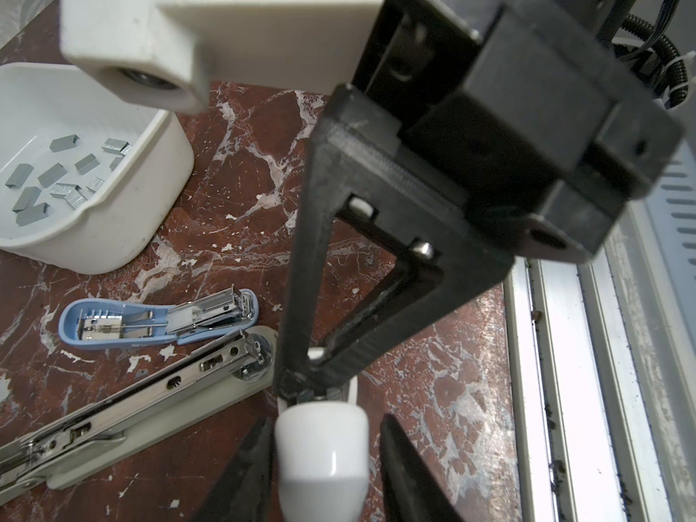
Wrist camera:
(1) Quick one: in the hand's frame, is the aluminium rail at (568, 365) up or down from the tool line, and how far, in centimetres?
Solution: 3.8 centimetres down
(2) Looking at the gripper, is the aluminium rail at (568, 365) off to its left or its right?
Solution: right
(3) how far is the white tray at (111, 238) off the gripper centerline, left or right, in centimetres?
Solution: 15.1 centimetres left
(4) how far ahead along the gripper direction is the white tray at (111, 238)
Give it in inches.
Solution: 5.4 inches
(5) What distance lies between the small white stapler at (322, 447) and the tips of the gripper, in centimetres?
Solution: 0.7 centimetres
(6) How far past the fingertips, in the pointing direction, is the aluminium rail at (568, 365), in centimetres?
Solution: 6.4 centimetres
